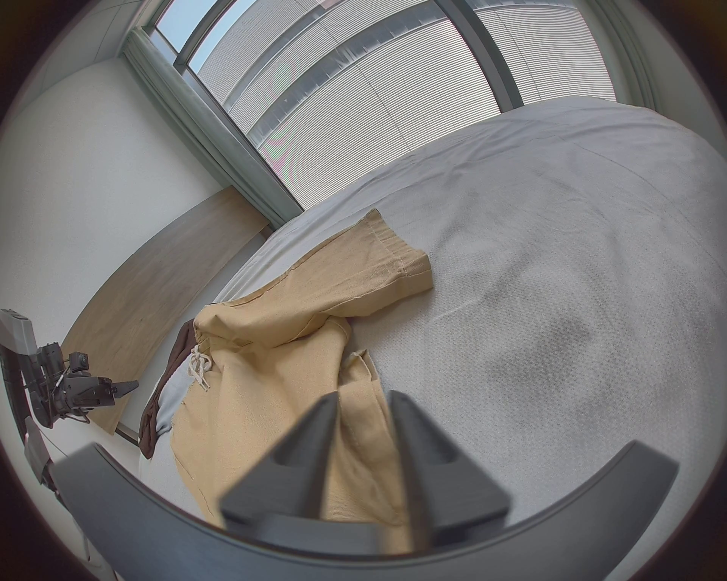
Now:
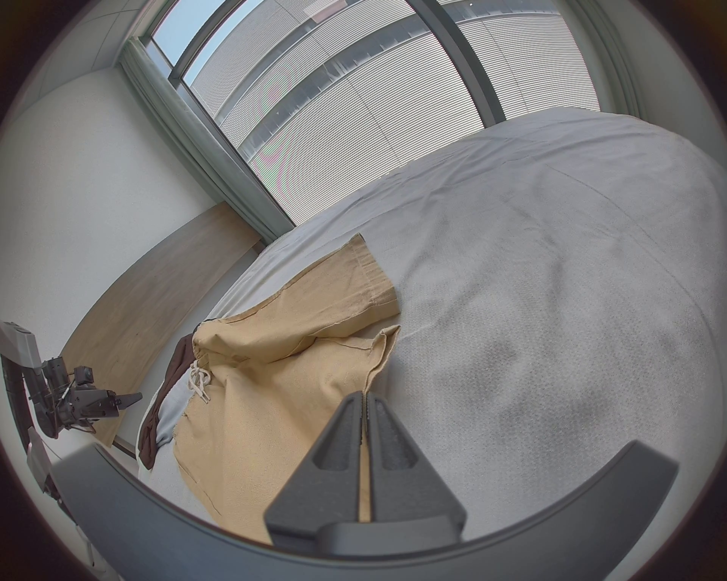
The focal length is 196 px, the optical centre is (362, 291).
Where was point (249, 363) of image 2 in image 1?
[252, 347]
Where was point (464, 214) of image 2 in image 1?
[496, 186]
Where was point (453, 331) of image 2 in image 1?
[506, 307]
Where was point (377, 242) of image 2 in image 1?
[396, 217]
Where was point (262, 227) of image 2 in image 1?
[271, 212]
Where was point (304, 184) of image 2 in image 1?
[314, 168]
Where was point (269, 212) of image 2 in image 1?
[278, 196]
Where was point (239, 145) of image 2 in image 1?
[247, 132]
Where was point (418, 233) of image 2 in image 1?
[444, 205]
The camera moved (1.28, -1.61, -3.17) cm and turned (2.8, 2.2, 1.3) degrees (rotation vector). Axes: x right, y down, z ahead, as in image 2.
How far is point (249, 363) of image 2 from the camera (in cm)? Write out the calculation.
Same point in image 1: (252, 347)
Lens distortion: too large to triangulate
Depth ≈ 21.6 cm
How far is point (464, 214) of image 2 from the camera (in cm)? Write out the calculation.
Same point in image 1: (496, 186)
Lens distortion: too large to triangulate
Depth ≈ 22.6 cm
